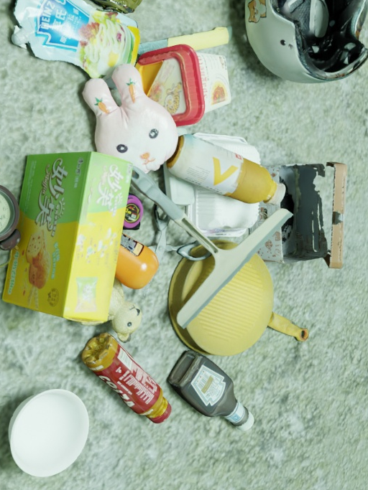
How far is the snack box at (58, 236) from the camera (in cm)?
86.0
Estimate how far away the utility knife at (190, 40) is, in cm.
105.4
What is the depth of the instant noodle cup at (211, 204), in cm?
110.0
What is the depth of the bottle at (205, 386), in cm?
112.3
